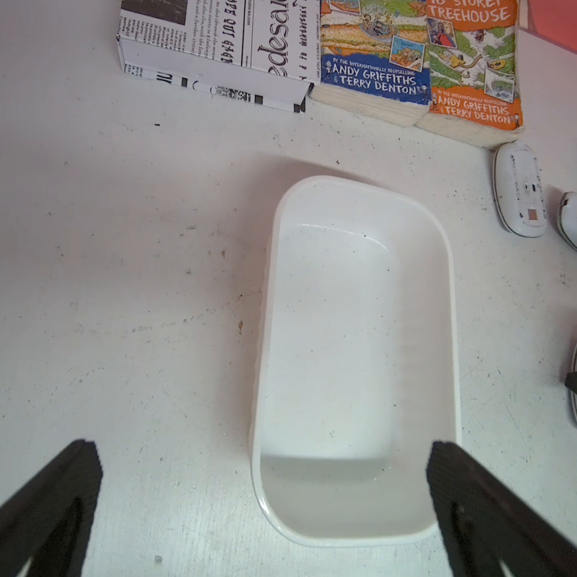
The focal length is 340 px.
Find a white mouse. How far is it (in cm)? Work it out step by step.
Position in the image: (517, 188)
Edges: (508, 143), (526, 237)
Apparent span = √((526 - 508)² + (237 - 143)²) = 96 px
True span ≈ 10.8 cm
Distance from the camera = focal length × true span / apparent span = 340 × 10.8 / 96 = 38.3 cm
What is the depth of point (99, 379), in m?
0.255
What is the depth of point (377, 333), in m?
0.323
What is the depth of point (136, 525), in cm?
24.1
